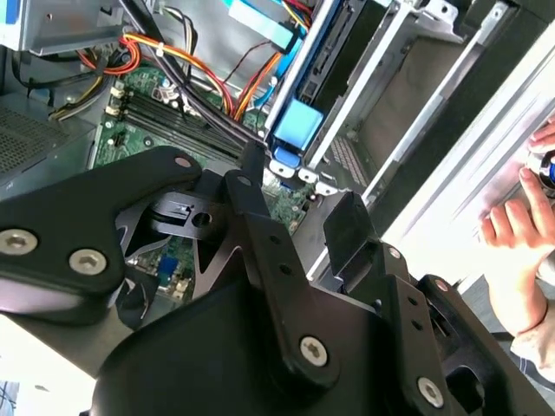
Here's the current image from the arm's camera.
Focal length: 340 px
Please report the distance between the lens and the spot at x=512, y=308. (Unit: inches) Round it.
19 inches
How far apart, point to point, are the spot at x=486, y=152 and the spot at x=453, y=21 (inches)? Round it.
10 inches
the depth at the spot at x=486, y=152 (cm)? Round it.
39 centimetres
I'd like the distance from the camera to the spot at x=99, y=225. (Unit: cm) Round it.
7 centimetres
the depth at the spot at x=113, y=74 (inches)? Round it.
13 inches
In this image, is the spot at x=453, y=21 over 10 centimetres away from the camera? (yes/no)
yes
